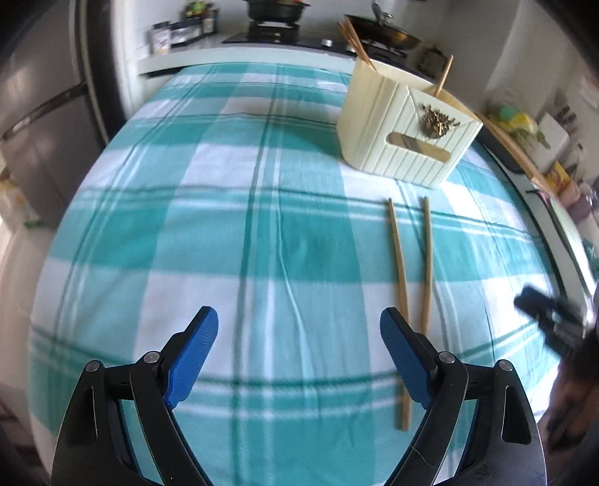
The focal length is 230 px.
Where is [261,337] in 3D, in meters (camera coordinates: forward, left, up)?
(0.151, 0.025, -0.062)

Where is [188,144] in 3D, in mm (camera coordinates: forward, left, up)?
(250, 140, 132)

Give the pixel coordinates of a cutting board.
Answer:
(513, 153)

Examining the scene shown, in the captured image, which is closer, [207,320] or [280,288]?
[207,320]

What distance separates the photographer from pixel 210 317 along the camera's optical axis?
0.104m

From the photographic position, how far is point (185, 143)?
25.0cm

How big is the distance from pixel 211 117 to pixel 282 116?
10.9 cm

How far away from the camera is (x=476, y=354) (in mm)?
161

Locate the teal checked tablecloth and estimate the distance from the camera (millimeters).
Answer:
(225,232), 191 millimeters

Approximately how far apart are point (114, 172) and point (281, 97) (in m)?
0.307

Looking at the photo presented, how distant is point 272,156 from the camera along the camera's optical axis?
255 mm

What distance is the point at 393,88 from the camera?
17.1cm

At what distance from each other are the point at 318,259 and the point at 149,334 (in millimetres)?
148

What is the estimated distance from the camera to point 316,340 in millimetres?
156

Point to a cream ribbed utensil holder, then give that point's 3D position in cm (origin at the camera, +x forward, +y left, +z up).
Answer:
(404, 127), at (20.7, -11.7, 13.0)

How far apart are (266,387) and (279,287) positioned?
7.6cm

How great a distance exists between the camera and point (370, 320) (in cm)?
17.0

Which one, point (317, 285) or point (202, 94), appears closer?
point (317, 285)

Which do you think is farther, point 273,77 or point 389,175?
point 273,77

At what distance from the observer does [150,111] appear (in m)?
0.296
